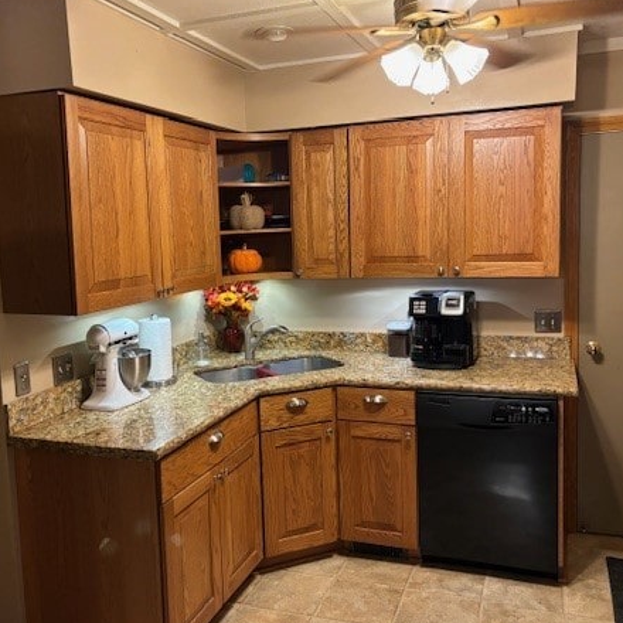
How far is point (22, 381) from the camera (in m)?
2.473
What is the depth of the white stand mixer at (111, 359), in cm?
267.6
